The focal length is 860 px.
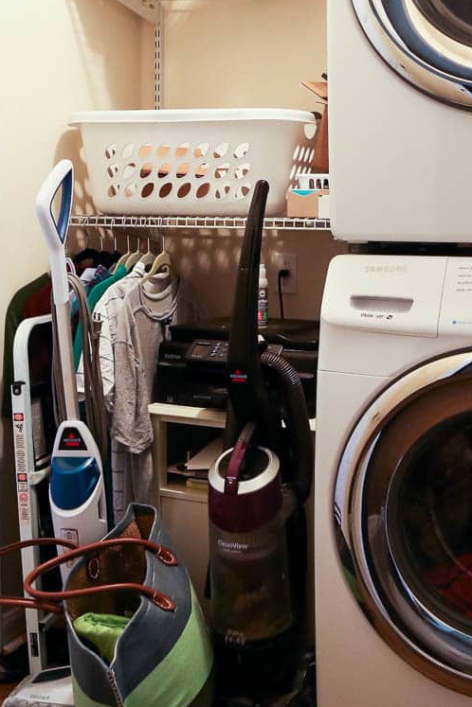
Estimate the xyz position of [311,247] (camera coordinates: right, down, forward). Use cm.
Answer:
(22, -31, 250)

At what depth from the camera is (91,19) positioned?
2.50 m

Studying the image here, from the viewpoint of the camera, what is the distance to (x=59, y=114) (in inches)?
94.7

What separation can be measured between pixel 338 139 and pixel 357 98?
8cm

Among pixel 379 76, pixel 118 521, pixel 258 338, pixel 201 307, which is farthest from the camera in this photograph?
pixel 201 307

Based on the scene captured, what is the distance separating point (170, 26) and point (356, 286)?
1.56 meters

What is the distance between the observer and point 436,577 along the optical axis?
1.53 m

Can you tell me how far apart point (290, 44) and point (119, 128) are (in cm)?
67

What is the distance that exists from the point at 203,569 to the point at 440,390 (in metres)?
0.95

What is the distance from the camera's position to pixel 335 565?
1568 mm

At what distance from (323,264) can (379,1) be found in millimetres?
1108

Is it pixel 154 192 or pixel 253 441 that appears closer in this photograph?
pixel 253 441

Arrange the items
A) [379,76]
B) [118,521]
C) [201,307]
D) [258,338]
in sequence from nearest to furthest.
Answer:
[379,76]
[258,338]
[118,521]
[201,307]

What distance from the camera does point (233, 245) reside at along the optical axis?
8.53 feet

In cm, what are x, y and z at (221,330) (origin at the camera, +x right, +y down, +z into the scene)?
(-3, -6, 214)

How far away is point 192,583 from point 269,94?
4.69 feet

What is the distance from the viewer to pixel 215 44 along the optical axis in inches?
104

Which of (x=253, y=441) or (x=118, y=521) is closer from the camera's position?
(x=253, y=441)

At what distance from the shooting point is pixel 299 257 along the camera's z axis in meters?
2.52

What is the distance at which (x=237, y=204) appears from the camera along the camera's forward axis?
2.10 m

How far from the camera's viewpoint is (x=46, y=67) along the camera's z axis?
233 cm

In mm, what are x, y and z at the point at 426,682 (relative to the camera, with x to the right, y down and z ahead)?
(333, 563, 1539)

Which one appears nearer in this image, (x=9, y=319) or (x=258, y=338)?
(x=258, y=338)
